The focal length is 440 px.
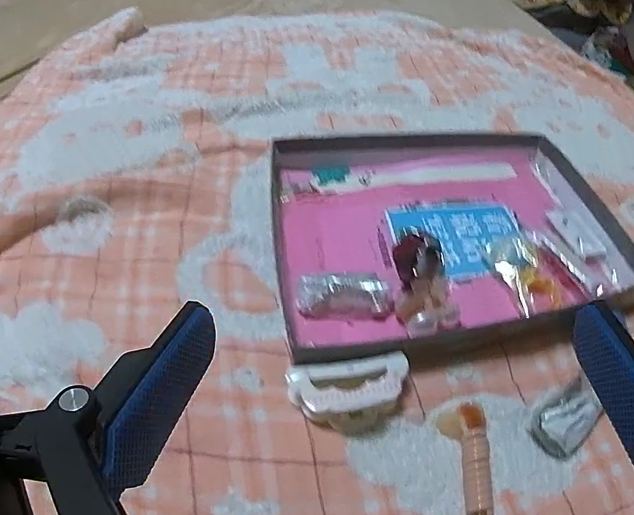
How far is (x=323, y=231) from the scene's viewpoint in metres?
0.380

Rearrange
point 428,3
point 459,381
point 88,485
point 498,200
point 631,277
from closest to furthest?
1. point 88,485
2. point 459,381
3. point 631,277
4. point 498,200
5. point 428,3

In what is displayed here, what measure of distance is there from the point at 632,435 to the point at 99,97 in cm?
62.7

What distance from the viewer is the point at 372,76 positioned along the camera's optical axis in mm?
593

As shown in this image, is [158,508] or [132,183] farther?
[132,183]

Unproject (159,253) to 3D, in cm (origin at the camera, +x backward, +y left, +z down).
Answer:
(-35.7, 13.3, 0.0)

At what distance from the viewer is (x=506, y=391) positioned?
0.289 meters

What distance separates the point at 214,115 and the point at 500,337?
389 millimetres

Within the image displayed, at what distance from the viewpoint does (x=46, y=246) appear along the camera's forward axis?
0.354 meters

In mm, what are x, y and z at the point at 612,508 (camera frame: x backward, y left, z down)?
(-220, -187, 185)

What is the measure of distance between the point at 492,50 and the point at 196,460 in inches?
29.87

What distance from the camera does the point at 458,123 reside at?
1.696ft

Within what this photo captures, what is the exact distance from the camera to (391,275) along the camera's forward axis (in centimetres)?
35.0

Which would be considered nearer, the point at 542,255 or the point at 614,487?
the point at 614,487

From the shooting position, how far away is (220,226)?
0.380m

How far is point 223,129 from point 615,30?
1714 millimetres

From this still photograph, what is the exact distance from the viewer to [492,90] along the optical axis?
590 mm

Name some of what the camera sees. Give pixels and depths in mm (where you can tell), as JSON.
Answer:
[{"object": "silver foil packet", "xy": [566, 420], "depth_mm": 253}, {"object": "orange spiral hair tie", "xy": [476, 459]}, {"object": "peach blanket", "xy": [119, 247], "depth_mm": 360}, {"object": "shallow dark-rimmed tray", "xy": [609, 225], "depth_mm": 352}, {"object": "blue card", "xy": [454, 232], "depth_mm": 379}, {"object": "white hair clip", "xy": [346, 387], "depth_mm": 269}]
